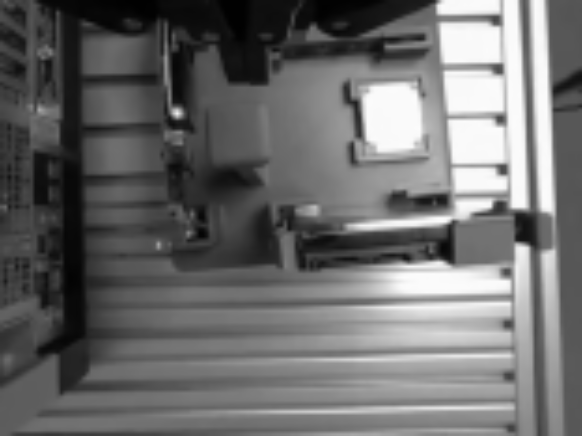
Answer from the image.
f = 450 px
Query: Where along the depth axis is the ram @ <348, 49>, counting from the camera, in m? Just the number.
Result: 0.336
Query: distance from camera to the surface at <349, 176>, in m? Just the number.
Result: 0.344
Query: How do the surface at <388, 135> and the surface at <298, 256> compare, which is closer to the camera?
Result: surface at <298, 256>
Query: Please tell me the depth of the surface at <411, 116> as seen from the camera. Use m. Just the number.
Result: 0.331
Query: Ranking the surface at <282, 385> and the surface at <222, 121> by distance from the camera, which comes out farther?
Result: surface at <282, 385>
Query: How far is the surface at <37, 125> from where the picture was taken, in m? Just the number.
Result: 0.299
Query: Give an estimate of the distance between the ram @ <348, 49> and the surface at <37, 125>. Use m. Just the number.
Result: 0.227
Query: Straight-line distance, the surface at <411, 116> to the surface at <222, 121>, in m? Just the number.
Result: 0.177
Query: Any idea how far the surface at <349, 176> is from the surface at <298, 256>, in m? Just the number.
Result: 0.160
